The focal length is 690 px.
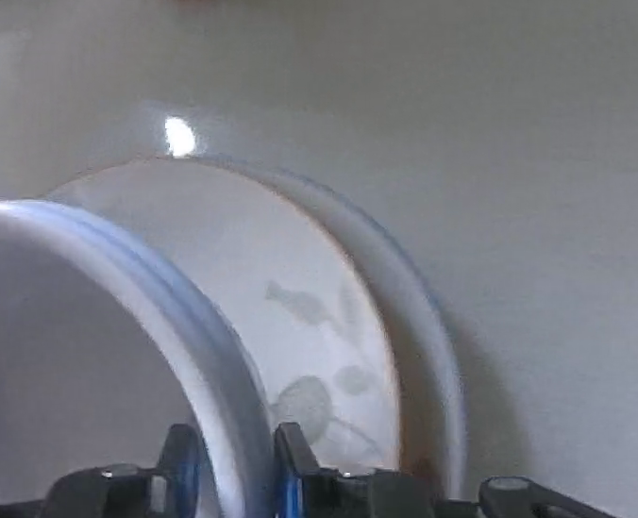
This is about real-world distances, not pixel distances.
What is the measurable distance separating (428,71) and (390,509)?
0.221 metres

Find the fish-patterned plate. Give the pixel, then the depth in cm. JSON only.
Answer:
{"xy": [314, 294], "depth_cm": 21.8}

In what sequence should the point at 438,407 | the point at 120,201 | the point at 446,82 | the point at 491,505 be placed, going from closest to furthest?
the point at 491,505, the point at 438,407, the point at 120,201, the point at 446,82

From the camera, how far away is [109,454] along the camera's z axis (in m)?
0.169

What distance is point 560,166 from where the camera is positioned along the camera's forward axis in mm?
248

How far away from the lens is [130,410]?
6.55 inches

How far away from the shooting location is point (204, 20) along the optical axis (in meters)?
0.313

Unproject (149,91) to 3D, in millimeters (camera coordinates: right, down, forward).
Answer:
(-78, -79, 308)

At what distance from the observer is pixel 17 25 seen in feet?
1.149

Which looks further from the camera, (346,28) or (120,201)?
(346,28)

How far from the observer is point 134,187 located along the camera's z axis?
0.232 meters

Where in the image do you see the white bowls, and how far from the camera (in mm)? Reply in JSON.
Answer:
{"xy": [29, 349], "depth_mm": 157}

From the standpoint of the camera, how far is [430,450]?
193mm

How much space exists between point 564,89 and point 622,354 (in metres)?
0.105

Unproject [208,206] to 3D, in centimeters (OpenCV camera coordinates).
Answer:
(-3.8, -1.8, 23.3)

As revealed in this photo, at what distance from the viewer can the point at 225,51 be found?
11.96 inches

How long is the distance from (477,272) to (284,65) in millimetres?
124

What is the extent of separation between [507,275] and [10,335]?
16.6 centimetres
